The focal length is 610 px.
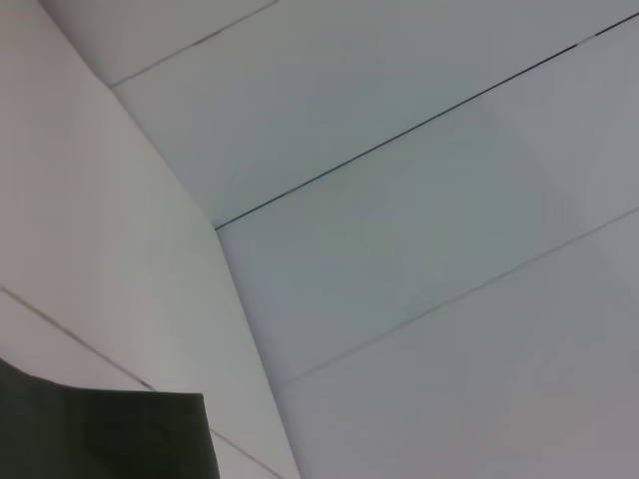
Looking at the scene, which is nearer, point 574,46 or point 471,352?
point 471,352

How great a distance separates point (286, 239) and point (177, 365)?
567mm

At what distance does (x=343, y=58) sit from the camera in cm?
106.2

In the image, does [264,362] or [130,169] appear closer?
[130,169]

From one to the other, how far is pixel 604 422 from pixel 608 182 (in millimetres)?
421

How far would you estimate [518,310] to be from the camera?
3.194 feet

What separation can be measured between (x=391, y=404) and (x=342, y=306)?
7.69 inches

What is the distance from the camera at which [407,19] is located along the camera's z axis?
105.7 centimetres

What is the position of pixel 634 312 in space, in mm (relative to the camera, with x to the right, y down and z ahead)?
(483, 104, 921)

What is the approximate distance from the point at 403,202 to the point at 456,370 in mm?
345

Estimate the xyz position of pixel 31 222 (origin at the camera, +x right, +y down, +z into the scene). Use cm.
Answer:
(-21.9, -1.7, 47.8)

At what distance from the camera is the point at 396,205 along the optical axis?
3.767 feet

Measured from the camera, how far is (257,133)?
3.618 feet

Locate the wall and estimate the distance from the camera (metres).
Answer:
(399,120), 1.205 metres

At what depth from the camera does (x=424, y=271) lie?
41.66 inches

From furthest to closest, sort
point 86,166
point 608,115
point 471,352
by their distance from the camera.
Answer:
1. point 608,115
2. point 471,352
3. point 86,166

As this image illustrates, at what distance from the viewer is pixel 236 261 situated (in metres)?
1.182

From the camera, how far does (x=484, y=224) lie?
1.075 meters
